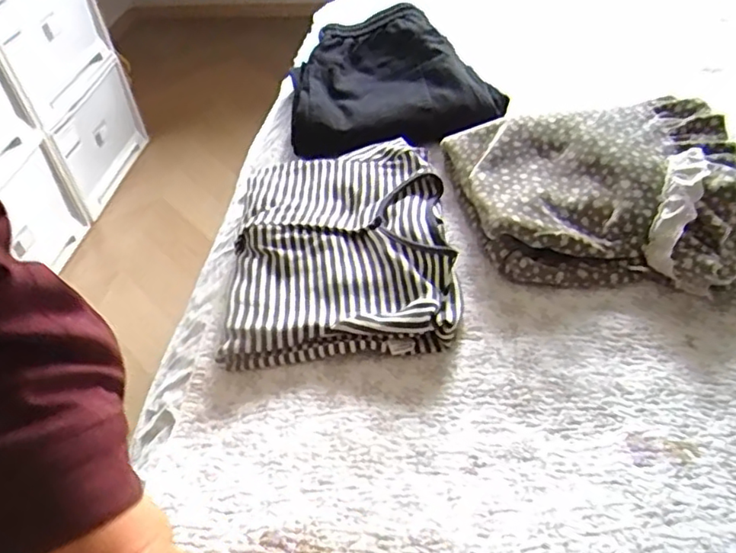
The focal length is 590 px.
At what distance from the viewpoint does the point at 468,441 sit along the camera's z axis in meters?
0.449

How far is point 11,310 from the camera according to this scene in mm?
270

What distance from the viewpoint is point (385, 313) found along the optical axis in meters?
0.514

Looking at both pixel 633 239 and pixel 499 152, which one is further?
pixel 499 152

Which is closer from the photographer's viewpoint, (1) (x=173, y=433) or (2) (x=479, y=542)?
(2) (x=479, y=542)

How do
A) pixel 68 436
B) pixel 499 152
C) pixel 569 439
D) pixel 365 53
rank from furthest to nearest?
pixel 365 53, pixel 499 152, pixel 569 439, pixel 68 436

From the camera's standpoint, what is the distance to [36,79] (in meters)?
1.541

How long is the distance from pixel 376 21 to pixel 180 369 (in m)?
0.611

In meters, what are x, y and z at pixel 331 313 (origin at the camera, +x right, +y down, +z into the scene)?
(-0.032, 0.033, 0.527)

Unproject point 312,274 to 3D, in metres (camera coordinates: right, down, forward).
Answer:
(-0.052, -0.002, 0.569)

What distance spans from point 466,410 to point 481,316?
102mm

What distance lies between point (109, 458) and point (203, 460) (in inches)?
7.54

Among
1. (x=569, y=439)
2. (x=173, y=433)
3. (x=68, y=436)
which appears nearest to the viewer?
(x=68, y=436)

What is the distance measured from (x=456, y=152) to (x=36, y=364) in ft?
1.673

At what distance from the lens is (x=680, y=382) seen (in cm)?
47.6

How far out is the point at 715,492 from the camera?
40.6 cm

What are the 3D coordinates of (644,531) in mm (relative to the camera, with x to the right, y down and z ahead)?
(189, 174, 388)

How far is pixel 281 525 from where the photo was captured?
16.19 inches

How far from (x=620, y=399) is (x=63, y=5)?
5.507 feet

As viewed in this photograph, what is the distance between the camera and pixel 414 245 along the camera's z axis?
0.554 m

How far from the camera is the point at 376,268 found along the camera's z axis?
55.6cm

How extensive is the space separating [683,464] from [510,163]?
1.111 feet

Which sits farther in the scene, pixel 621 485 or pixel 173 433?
pixel 173 433
